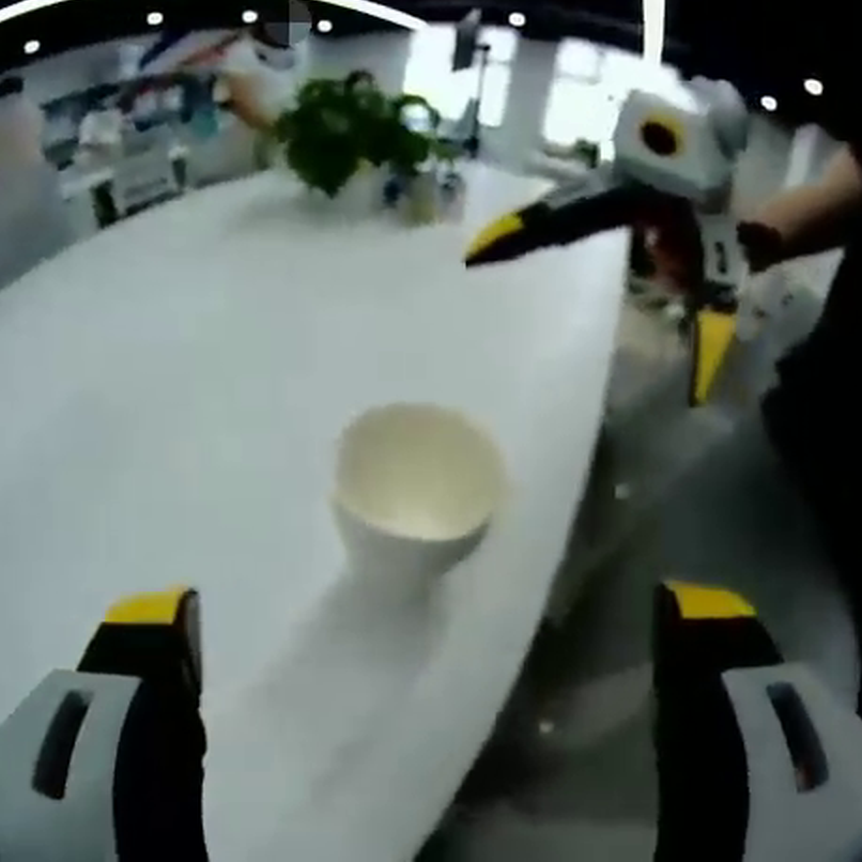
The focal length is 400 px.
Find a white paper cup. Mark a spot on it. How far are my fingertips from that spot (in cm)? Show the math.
Where the fingertips would meet: at (410, 577), depth ≈ 12.4 cm
White paper cup: at (419, 481), depth ≈ 17.9 cm
Ahead = object depth - fingertip depth = 17.9 - 12.4 = 5.5 cm
Right of the fingertips ≈ 0.3 cm
Down from the fingertips ≈ -2.4 cm
Distance = sqrt(ahead^2 + right^2 + down^2) = sqrt(5.5^2 + 0.3^2 + (-2.4)^2) = 6.0 cm
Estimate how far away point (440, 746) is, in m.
0.167
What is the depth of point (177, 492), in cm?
26.0
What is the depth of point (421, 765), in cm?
15.8
